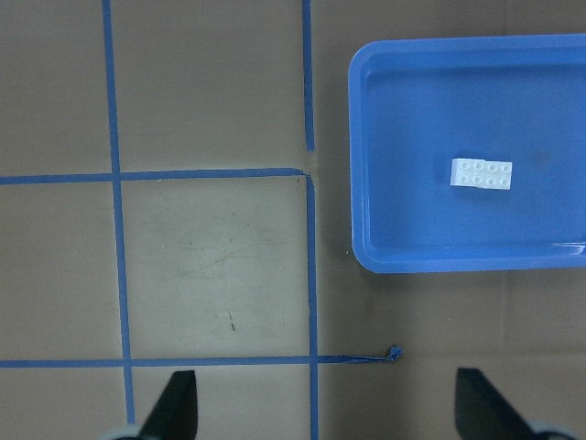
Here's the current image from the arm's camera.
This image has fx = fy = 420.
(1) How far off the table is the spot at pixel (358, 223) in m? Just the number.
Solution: 0.033
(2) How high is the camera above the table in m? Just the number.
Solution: 0.527
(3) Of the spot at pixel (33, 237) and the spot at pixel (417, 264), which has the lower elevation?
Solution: spot at pixel (33, 237)
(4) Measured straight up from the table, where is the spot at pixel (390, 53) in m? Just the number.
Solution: 0.029
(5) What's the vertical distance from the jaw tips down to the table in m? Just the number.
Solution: 0.372
